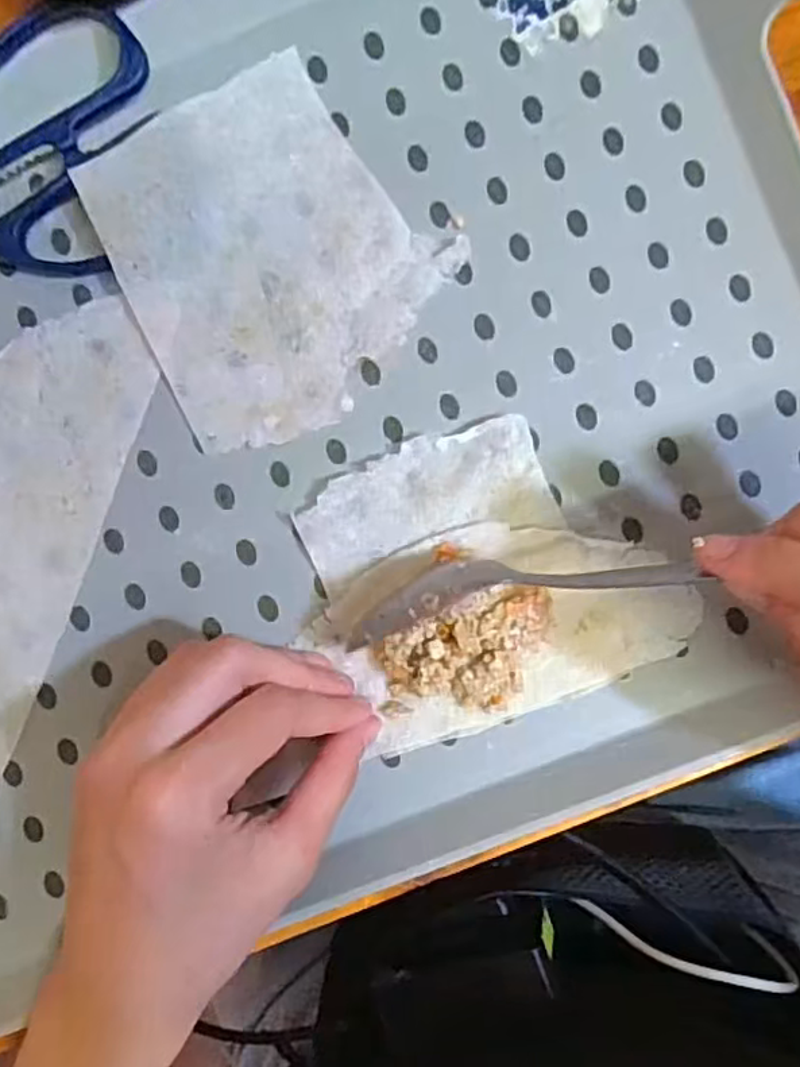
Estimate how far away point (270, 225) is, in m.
0.256
